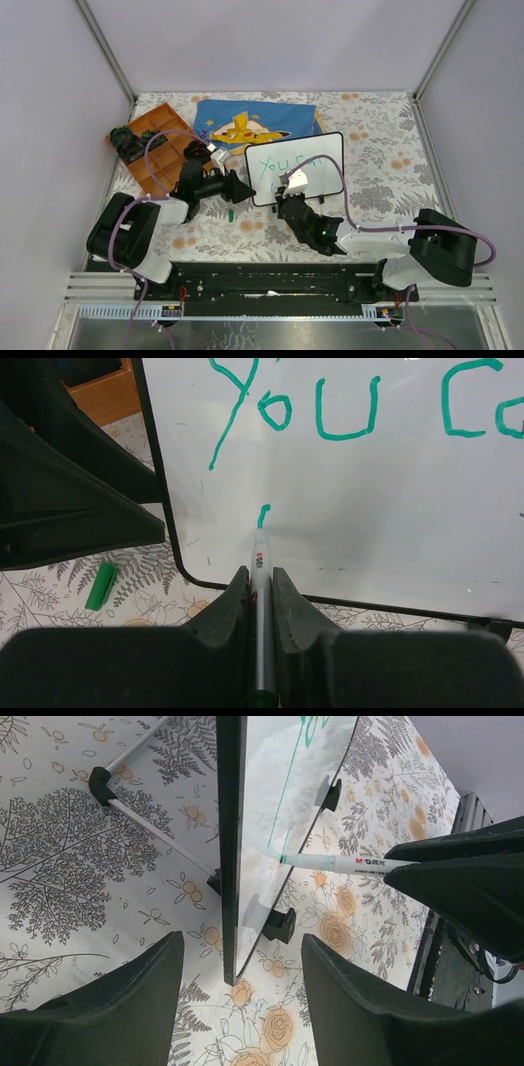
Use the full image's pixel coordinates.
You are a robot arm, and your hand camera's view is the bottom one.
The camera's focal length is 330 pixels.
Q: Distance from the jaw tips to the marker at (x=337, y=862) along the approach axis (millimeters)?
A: 49
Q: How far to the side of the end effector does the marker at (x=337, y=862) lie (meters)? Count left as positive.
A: -0.050
